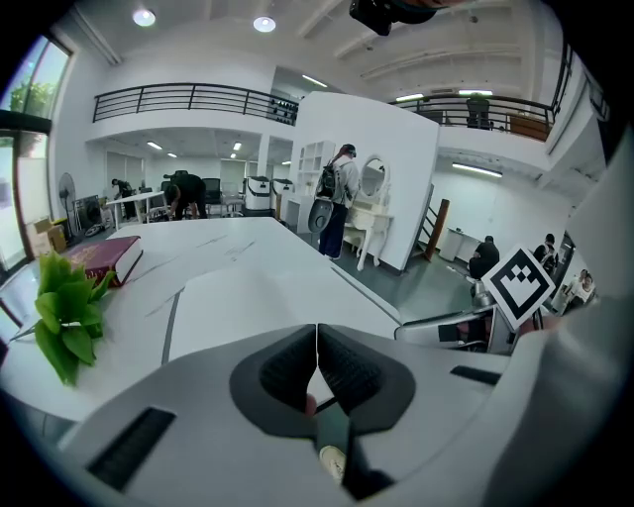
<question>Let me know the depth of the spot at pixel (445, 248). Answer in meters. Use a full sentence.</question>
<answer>The photo places the spot at pixel (445, 248) at a depth of 3.02 meters.</answer>
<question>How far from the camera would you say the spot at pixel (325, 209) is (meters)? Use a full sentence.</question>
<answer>The spot at pixel (325, 209) sits 1.78 meters from the camera.</answer>
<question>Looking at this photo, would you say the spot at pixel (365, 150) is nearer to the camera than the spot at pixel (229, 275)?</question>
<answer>No.</answer>
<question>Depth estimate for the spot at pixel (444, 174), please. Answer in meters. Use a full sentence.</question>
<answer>From where the picture was taken, the spot at pixel (444, 174) is about 3.05 meters away.</answer>
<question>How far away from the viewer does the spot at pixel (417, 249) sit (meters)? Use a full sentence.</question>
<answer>In this image, the depth of the spot at pixel (417, 249) is roughly 2.76 meters.</answer>
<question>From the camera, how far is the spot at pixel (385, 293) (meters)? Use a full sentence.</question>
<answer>From the viewpoint of this photo, the spot at pixel (385, 293) is 1.61 meters away.</answer>
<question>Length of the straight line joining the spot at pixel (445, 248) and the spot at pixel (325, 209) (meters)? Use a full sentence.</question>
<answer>The segment joining the spot at pixel (445, 248) and the spot at pixel (325, 209) has a length of 3.37 meters.</answer>
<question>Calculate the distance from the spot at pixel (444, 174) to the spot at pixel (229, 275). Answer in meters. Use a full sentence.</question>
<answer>Measured point to point, the spot at pixel (444, 174) and the spot at pixel (229, 275) are 5.04 meters apart.</answer>
